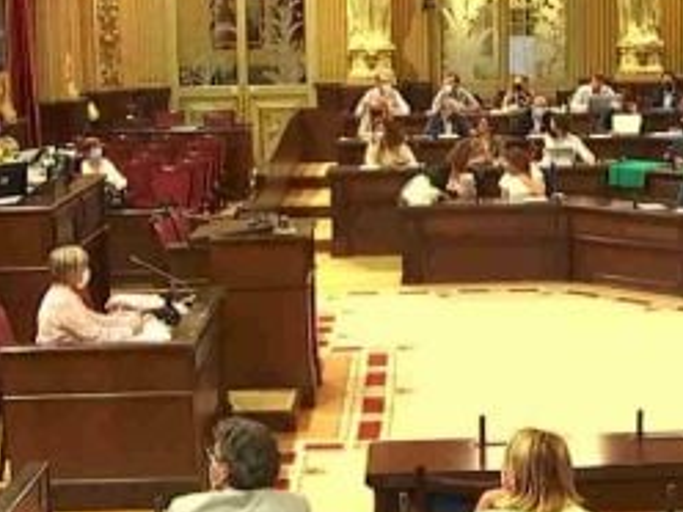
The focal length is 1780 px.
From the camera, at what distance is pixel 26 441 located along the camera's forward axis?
839 centimetres

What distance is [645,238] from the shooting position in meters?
14.0

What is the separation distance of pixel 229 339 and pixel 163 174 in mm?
5764

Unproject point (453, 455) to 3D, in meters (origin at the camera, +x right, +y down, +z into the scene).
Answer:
(0.42, 0.75, 6.70)

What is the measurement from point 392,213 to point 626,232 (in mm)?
2699

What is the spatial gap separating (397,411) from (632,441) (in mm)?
3438

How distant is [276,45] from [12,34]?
453 cm

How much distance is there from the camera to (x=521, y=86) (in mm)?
18901

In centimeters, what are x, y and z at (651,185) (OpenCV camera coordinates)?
(268, -61, 1530)

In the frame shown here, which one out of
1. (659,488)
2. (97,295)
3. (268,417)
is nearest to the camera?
(659,488)

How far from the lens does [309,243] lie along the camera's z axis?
1036 cm

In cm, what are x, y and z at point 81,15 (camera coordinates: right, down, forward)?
(-286, -267, 2030)

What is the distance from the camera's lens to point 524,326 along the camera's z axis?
12.7 m

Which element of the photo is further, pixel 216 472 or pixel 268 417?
pixel 268 417

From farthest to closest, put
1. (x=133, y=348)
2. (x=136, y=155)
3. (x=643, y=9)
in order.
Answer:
(x=643, y=9) > (x=136, y=155) > (x=133, y=348)

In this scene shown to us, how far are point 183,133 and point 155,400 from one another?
33.2 feet

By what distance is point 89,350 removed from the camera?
8.24m

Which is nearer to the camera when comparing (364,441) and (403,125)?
(364,441)

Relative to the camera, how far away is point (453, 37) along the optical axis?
848 inches

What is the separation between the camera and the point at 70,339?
27.3 feet

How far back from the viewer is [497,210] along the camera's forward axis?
1469cm

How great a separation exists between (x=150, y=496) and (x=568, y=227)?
275 inches
